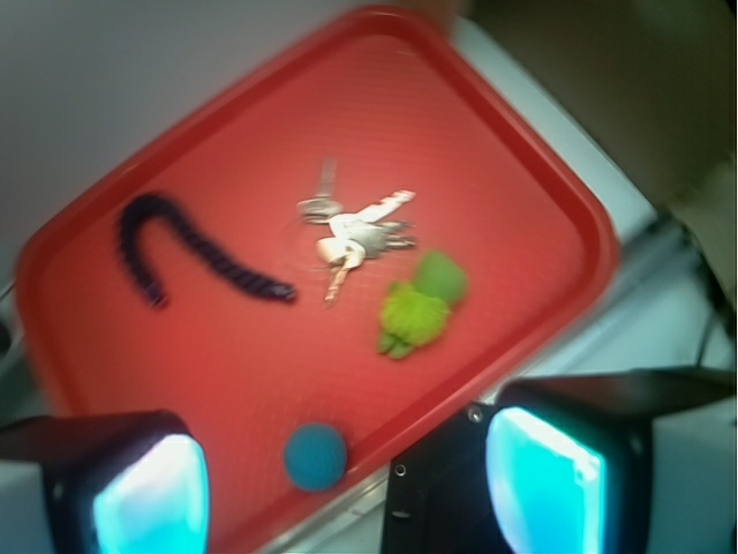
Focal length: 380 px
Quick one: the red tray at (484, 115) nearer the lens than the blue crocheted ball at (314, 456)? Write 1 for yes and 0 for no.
0
